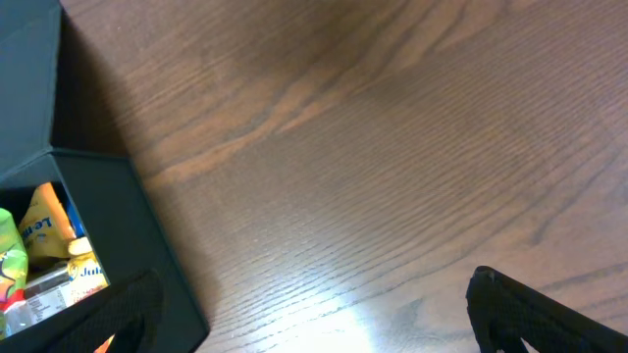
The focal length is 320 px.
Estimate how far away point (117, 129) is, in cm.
30.1
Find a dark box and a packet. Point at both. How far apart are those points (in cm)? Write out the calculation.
Dark box: at (96, 176), depth ≈ 24.9 cm
Packet: at (46, 230), depth ≈ 25.5 cm
Offset in the image plane ≈ 6.3 cm
Depth offset = 25.5 − 24.9 = 0.6 cm
Straight-line distance = √(offset in the image plane² + depth offset²) = √(6.3² + 0.6²) = 6.3 cm
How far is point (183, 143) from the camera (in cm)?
29.4
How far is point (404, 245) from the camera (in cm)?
27.1
